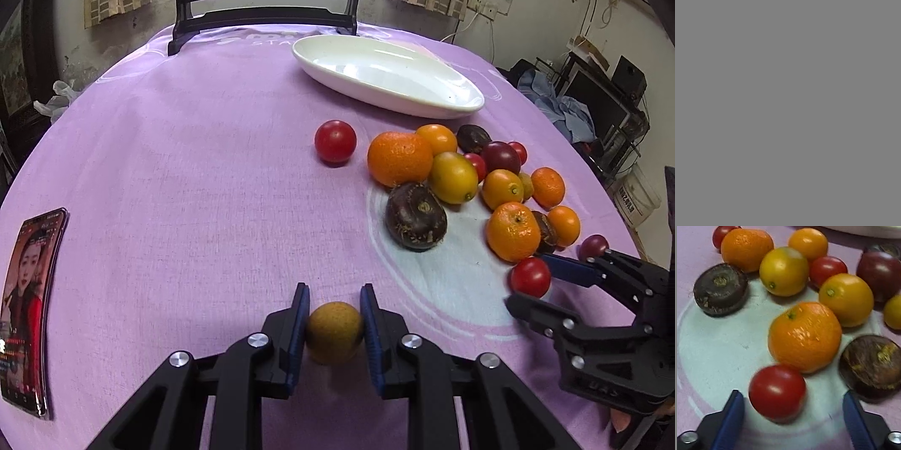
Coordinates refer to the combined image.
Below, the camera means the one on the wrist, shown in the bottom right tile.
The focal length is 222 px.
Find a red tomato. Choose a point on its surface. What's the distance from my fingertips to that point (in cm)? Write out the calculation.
Where the fingertips would meet: pixel (796, 399), depth ≈ 12.9 cm
Red tomato: pixel (777, 393), depth ≈ 10.5 cm
Ahead = object depth - fingertip depth = 10.5 - 12.9 = -2.4 cm
Right of the fingertips ≈ -0.9 cm
Down from the fingertips ≈ -1.0 cm
Total distance = √(ahead² + right² + down²) = √((-2.4)² + (-0.9)² + (-1.0)²) = 2.8 cm
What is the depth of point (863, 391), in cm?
11.8
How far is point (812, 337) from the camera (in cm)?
11.6
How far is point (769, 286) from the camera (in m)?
0.157
